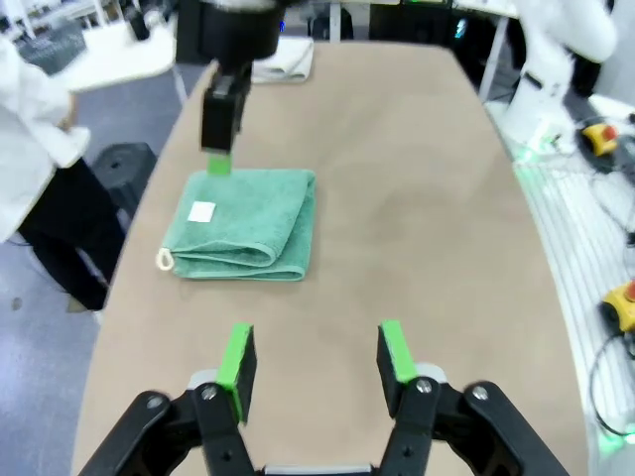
(1) Tell me how wide the towel at pixel (241, 225) is. Use inches. Round it.
Solution: 8 inches
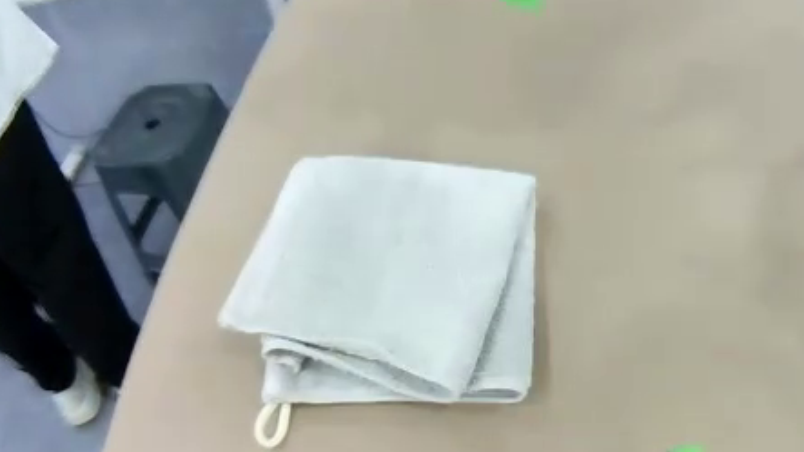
(2) Tell me how wide the off-white towel at pixel (382, 287) is. Use inches. Round it.
Solution: 8 inches
